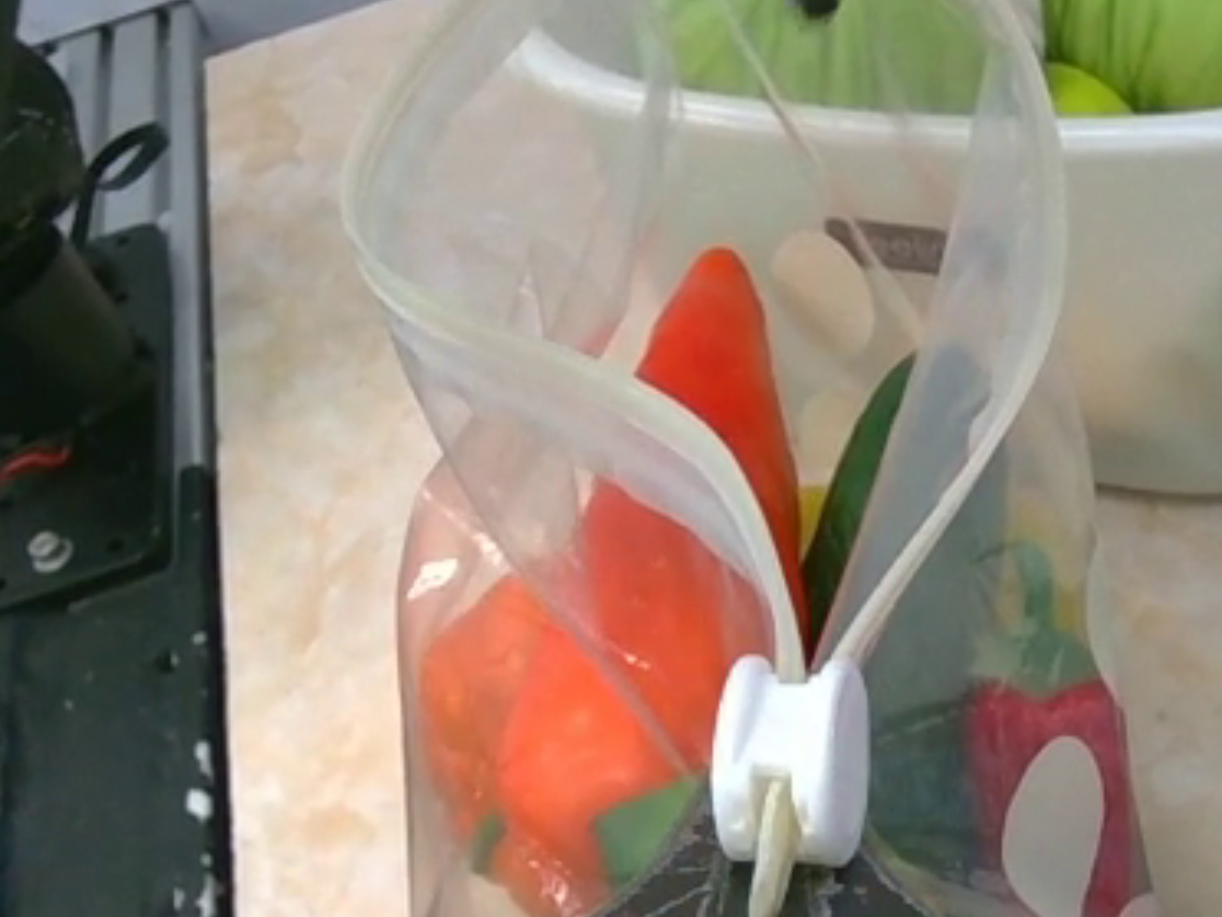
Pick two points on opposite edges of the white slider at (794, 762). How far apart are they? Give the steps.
Actual size: about 1.3 cm
Edges: (711, 762), (868, 762)
Size in pixels = 868 - 711 = 157 px
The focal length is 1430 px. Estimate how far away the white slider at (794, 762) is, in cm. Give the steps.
Distance = focal length * actual size / size in pixels = 1430 * 1.3 / 157 = 11.8 cm
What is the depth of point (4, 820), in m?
0.408
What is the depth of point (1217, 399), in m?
0.366
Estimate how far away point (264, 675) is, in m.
0.434
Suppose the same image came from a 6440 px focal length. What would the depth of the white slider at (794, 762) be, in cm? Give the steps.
Distance = focal length * actual size / size in pixels = 6440 * 1.3 / 157 = 53.3 cm
